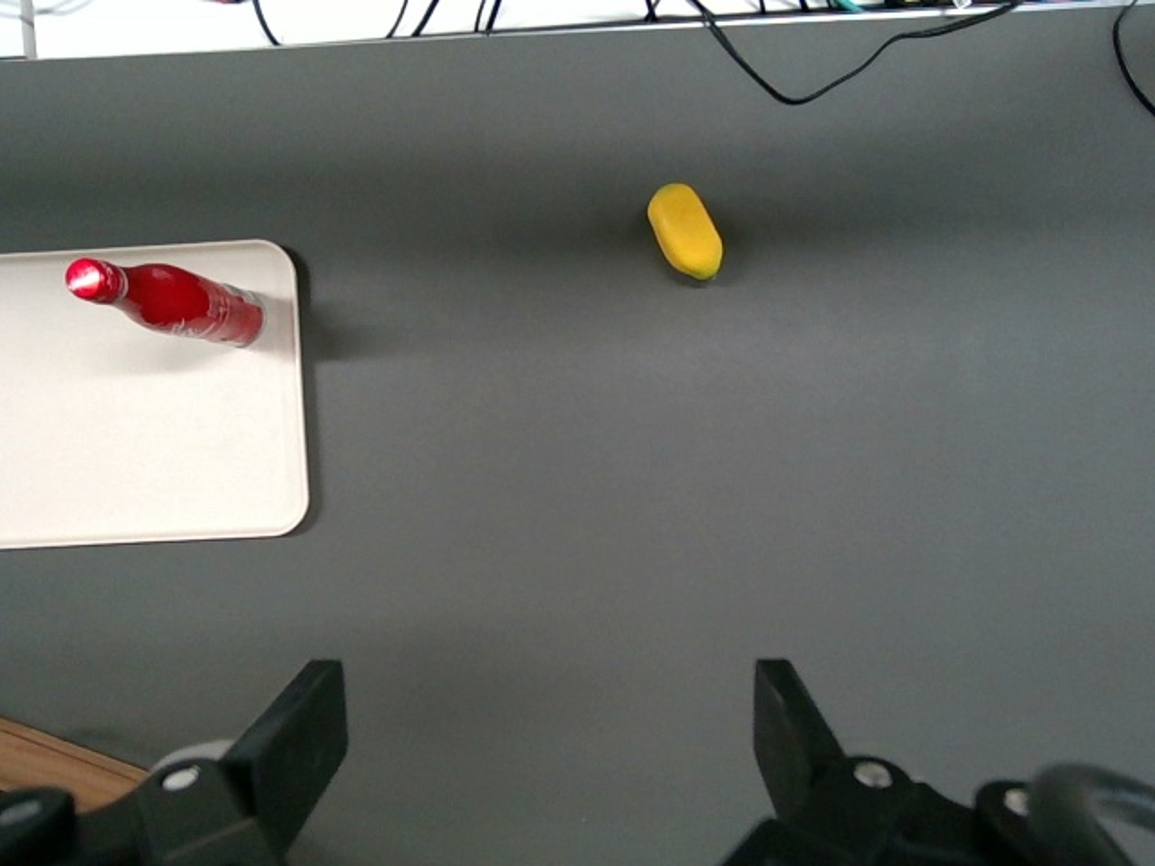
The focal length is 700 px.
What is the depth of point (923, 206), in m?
0.622
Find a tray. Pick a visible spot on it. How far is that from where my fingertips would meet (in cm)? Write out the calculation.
Where the fingertips would meet: at (542, 672), depth ≈ 15.5 cm
Tray: at (145, 451), depth ≈ 63.2 cm
Ahead = object depth - fingertip depth = 63.2 - 15.5 = 47.7 cm
Right of the fingertips ≈ -39.4 cm
Down from the fingertips ≈ -3.7 cm
Straight-line distance = √(ahead² + right² + down²) = √(47.7² + (-39.4)² + (-3.7)²) = 62.0 cm
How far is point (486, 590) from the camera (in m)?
0.630
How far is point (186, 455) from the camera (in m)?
0.632
